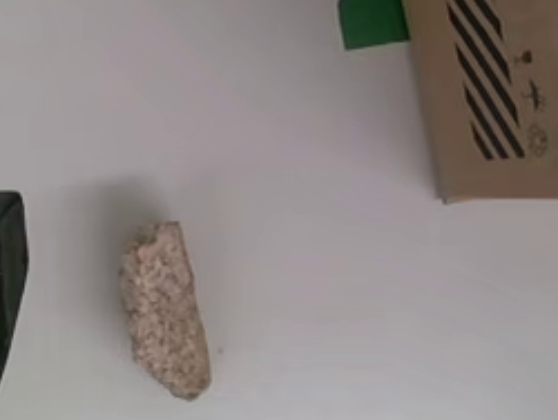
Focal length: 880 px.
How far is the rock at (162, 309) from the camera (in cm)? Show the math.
Physical size: about 6.1 cm
Edge pixels: (146, 228), (180, 397)
Size in pixels = sqrt((180 - 146)^2 + (397 - 228)^2) = 172 px
Distance = focal length * physical size / size in pixels = 880 * 6.1 / 172 = 31.2 cm
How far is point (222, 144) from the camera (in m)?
0.347
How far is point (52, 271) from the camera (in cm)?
32.3
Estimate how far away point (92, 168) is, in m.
0.331
